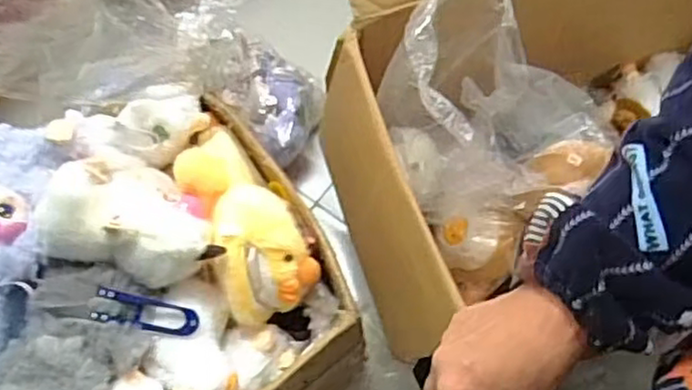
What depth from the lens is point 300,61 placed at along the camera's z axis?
94.7 cm

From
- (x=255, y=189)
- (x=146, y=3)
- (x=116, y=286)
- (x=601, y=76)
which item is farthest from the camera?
(x=601, y=76)

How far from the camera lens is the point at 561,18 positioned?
27.30 inches

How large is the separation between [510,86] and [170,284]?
32.0 centimetres

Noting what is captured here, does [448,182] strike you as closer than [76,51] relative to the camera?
No

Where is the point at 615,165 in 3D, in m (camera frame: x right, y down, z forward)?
(0.154, -0.017, 0.394)

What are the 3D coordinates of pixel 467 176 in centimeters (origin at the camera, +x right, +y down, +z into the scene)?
(10.7, -1.6, 60.6)

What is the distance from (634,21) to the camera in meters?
0.739

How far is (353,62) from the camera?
1.955 ft

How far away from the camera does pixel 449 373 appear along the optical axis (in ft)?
1.300

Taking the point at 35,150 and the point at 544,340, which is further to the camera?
the point at 35,150

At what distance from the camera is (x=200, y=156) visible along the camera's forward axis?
57.2cm

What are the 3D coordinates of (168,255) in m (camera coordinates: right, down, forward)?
(-0.130, 0.045, 0.507)

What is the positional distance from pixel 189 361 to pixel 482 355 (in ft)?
0.805

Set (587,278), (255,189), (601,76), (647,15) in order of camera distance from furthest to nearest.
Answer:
(601,76) → (647,15) → (255,189) → (587,278)

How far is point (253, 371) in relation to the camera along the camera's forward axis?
0.570 meters

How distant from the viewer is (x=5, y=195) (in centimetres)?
53.1

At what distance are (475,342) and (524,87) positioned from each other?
0.867ft

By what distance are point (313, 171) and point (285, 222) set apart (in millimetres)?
299

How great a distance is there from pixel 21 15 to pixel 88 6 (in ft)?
0.147

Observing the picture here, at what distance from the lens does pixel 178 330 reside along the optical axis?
1.740 feet

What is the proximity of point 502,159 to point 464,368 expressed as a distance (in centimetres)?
27.1

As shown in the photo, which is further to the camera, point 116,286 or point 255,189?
point 255,189
